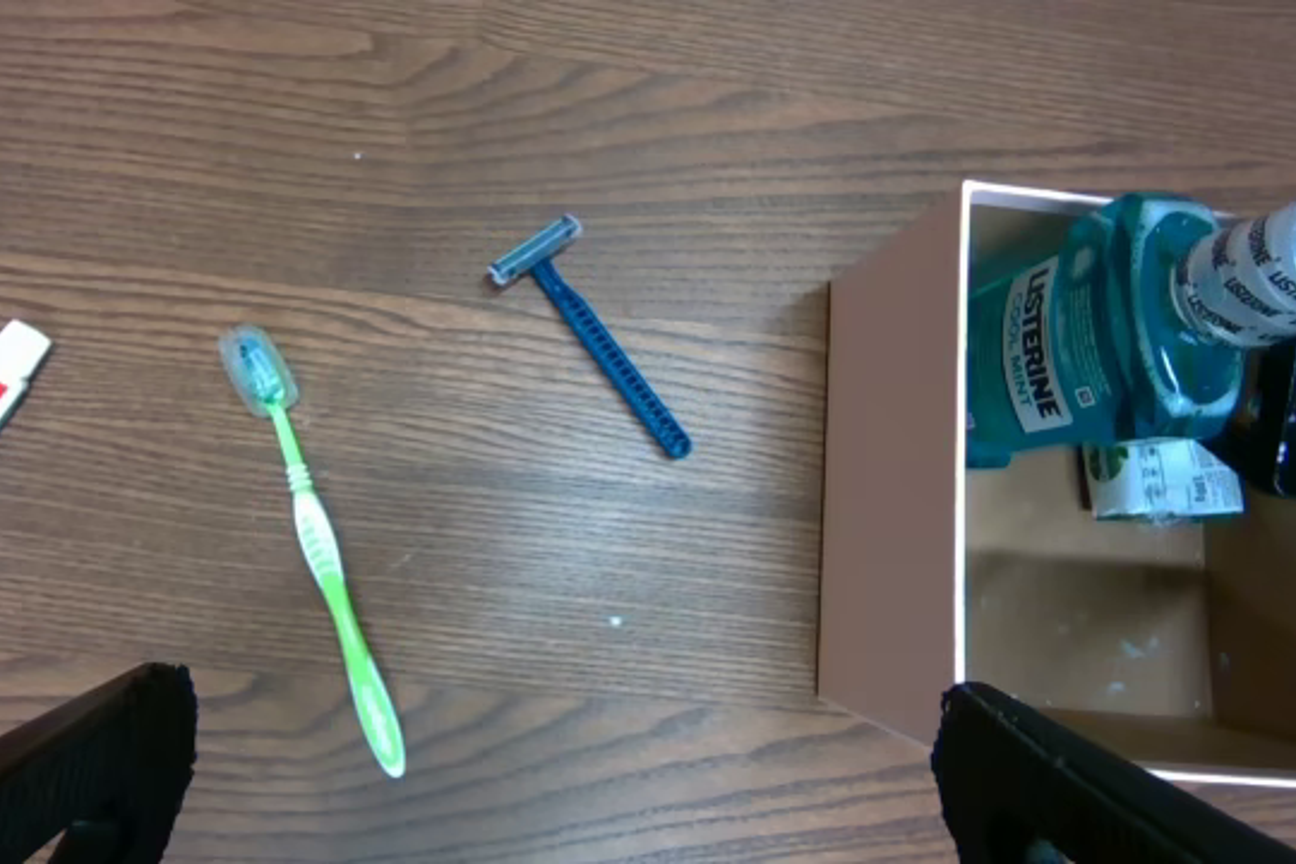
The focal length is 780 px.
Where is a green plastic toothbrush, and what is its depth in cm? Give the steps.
Pixel: (253, 358)
Edges: (242, 327), (404, 756)
Size in the image = √((404 − 242)² + (756 − 327)²) = 459 px
Actual size ≈ 18.0 cm
Depth = focal length × actual size ÷ size in the image = 780 × 18.0 ÷ 459 = 30.6 cm
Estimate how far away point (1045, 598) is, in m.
0.342
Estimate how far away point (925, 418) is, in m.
0.261
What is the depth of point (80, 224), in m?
0.327
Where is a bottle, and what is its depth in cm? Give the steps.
Pixel: (1117, 332)
Edges: (1147, 195), (1147, 438)
Size in the image = 438 − 195 = 243 px
Actual size ≈ 7.1 cm
Depth = focal length × actual size ÷ size in the image = 780 × 7.1 ÷ 243 = 22.8 cm
